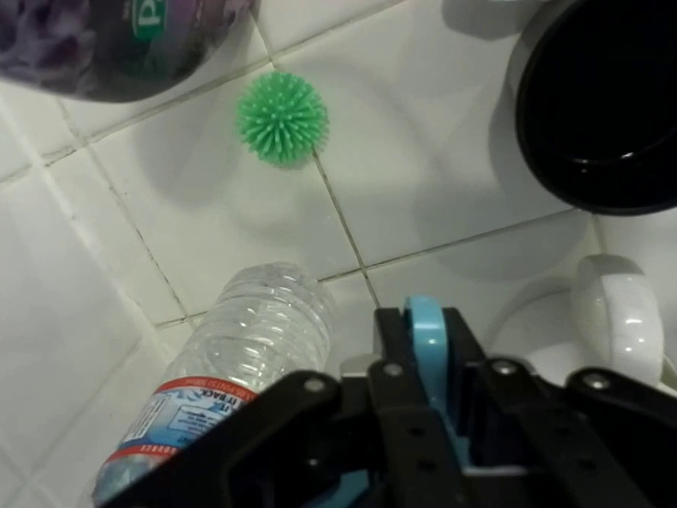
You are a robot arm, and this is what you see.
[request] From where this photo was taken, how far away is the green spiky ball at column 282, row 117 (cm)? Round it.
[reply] 23 cm
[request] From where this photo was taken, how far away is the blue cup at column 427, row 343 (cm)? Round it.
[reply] 15 cm
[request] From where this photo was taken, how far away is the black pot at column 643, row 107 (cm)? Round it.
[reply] 22 cm
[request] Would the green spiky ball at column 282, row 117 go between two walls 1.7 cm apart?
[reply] no
